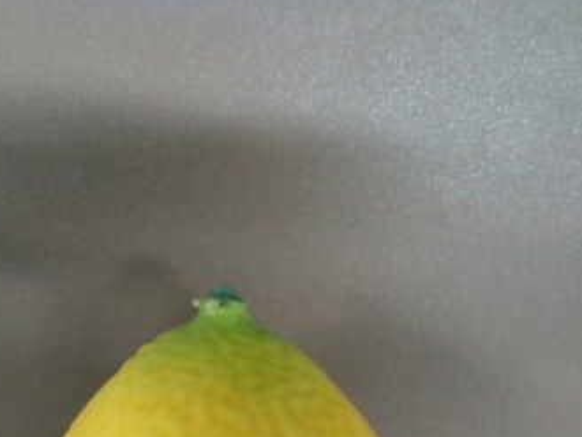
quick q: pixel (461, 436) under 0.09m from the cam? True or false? False.
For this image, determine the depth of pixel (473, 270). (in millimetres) Pixel (473, 270) sits about 152mm away.
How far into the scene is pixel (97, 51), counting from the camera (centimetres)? Roughly 14.8cm from the viewpoint.
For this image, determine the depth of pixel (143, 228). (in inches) The depth is 6.0in.
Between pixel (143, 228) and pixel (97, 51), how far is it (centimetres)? Best guess: 3.8cm.
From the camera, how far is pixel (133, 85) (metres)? Depth: 0.148m.
